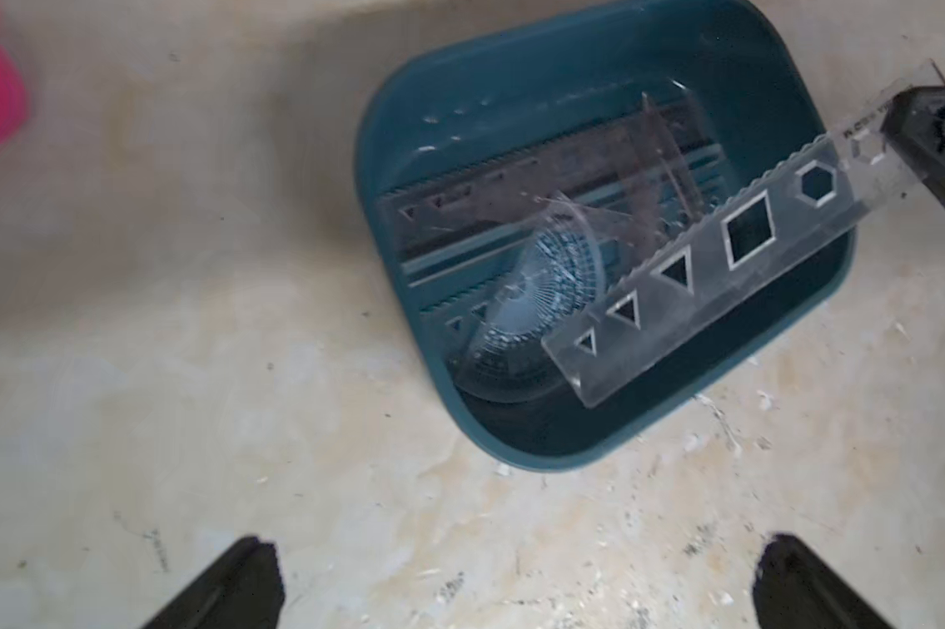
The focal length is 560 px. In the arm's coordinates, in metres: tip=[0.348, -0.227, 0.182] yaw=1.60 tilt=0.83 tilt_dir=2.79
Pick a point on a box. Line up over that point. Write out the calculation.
Box: at (560, 46)
Where the gripper would land: (384, 476)
Gap right in the image ≈ 0.062 m
Gap up in the image ≈ 0.184 m
Image right, in the arm's axes = (cos(yaw), sin(yaw)) = (cos(1.60), sin(1.60)) = (-0.029, 1.000)
Image up, in the arm's axes = (-sin(yaw), cos(yaw)) = (-1.000, -0.029)
Move = gap right × image right + gap up × image up = 0.062 × (-0.029, 1.000) + 0.184 × (-1.000, -0.029) = (-0.186, 0.057) m
New position = tip + move = (0.348, -0.227) + (-0.186, 0.057) = (0.162, -0.170) m
Length of the move = √((-0.186)² + 0.057²) = 0.195 m
Lined up before moving (within 0.02 m)? 0.195 ≥ 0.02, so no
